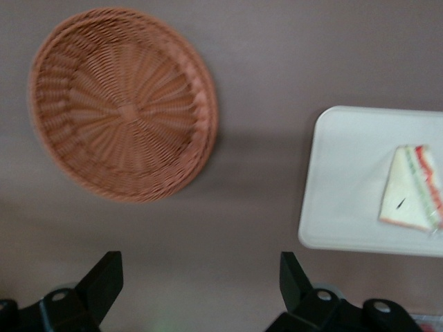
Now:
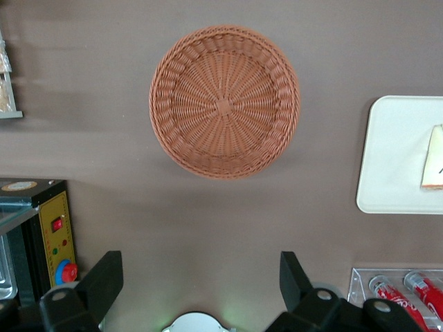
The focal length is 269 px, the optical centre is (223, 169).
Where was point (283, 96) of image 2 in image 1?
[199, 102]
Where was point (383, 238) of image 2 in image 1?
[332, 275]
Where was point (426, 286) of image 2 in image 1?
out of view
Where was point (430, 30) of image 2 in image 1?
[394, 23]
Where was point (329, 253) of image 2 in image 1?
[268, 289]
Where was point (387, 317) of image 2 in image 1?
on the gripper
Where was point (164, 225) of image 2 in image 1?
[73, 246]
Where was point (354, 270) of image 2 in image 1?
hidden
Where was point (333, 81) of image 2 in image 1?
[269, 85]
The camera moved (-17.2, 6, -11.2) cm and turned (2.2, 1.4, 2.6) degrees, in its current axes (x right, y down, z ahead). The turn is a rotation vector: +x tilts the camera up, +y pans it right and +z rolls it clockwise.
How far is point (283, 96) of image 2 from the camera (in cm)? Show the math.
Same point in image 1: (199, 102)
Lens distortion: small
Without the rotation = (199, 102) rotated by (-2.2, -1.4, -2.6) degrees = (190, 114)
Shift in x = 190 − 283 = -93 px
Pixels from centre = 190 − 223 = -33 px
Depth = (focal length × move right − pixels from centre × move ahead) ÷ shift = (269 × (-17.2) − (-33) × (-11.2)) ÷ (-93) = (-4626.8 − 369.6) ÷ (-93) = -4996.4 ÷ (-93) = 53.7 cm
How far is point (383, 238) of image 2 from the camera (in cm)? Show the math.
Same point in image 1: (332, 275)
Lens distortion: small
Without the rotation = (332, 275) rotated by (-2.2, -1.4, -2.6) degrees = (331, 281)
Shift in x = 331 − 383 = -52 px
Pixels from centre = 331 − 223 = 108 px
Depth = (focal length × move right − pixels from centre × move ahead) ÷ shift = (269 × (-17.2) − 108 × (-11.2)) ÷ (-52) = (-4626.8 − (-1209.6)) ÷ (-52) = -3417.2 ÷ (-52) = 65.7 cm
